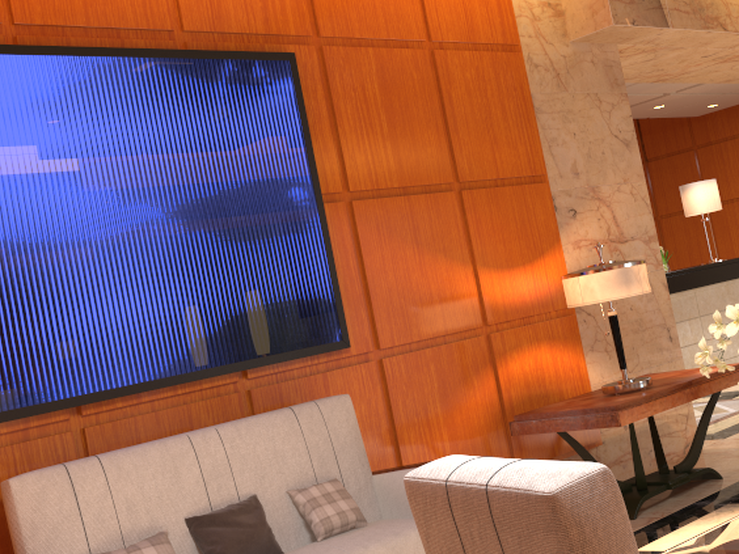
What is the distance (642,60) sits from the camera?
27.5 feet

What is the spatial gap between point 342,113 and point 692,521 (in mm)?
2630

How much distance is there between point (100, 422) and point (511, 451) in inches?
94.8

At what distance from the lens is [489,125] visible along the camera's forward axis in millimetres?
6572

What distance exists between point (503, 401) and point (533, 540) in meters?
4.61

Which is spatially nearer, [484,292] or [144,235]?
[144,235]

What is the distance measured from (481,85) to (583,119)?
38.5 inches

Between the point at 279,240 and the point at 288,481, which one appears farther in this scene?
the point at 279,240

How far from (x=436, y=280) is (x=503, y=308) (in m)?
0.51

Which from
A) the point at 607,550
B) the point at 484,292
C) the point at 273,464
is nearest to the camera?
the point at 607,550

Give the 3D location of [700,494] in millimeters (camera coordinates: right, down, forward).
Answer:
(1747, 1150, 6072)

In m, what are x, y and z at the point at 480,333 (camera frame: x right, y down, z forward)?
(0.60, 0.31, 6.29)

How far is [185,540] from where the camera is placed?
4558 mm

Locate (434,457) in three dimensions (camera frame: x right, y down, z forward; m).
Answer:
(0.33, 0.91, 5.90)

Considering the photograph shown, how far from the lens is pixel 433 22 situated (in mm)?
6398

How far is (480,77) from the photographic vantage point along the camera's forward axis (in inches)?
259

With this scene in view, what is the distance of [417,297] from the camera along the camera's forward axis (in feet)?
19.7

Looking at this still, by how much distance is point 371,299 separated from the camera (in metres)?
5.79

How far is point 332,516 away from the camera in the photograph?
4806 mm

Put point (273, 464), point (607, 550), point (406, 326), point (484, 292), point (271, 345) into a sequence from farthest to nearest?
point (484, 292)
point (406, 326)
point (271, 345)
point (273, 464)
point (607, 550)

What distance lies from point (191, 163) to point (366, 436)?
155 cm

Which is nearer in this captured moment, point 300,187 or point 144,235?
point 144,235

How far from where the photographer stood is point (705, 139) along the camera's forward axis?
49.1 ft
